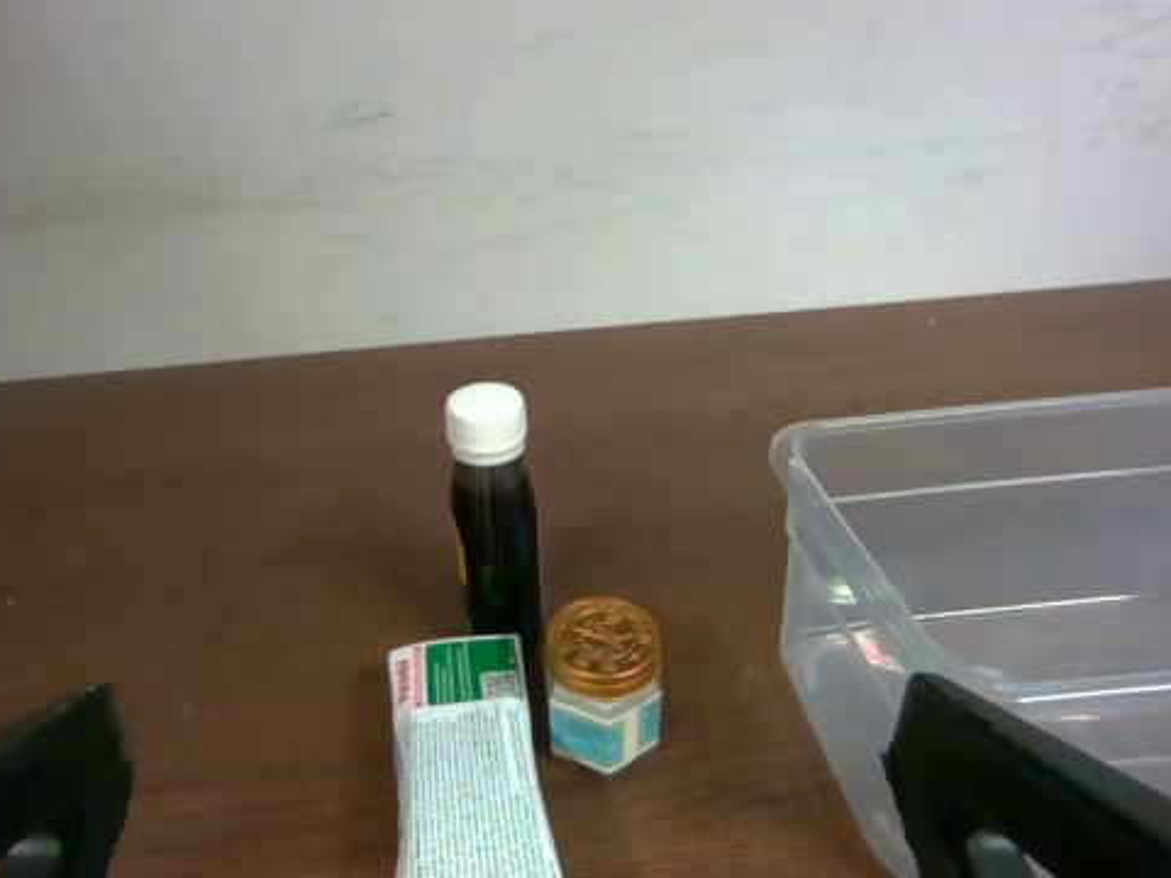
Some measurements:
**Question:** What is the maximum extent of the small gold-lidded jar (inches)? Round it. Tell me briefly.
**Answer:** Roughly 2 in at its longest.

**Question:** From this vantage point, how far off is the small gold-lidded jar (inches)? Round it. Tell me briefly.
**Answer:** Roughly 11 in from the viewpoint.

